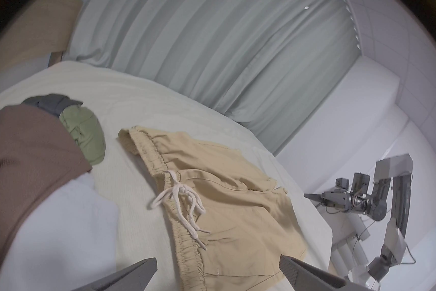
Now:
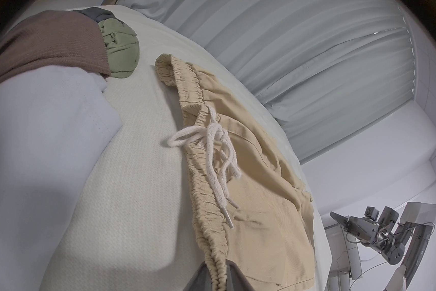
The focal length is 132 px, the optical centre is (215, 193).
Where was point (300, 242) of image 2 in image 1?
[278, 235]
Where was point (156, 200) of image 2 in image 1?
[157, 247]
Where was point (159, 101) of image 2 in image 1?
[134, 173]
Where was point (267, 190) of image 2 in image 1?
[236, 206]
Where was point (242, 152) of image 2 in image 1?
[206, 188]
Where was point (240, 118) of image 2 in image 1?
[195, 166]
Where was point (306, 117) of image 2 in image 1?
[266, 111]
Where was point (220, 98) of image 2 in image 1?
[176, 157]
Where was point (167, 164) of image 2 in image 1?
[156, 222]
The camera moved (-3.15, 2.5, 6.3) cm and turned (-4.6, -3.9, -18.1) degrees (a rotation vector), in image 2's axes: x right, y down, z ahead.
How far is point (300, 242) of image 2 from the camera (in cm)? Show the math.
In image 1: (278, 235)
Lens distortion: too large to triangulate
Depth ≈ 21.6 cm
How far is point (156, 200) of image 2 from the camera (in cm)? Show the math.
In image 1: (157, 247)
Lens distortion: too large to triangulate
Depth ≈ 9.1 cm
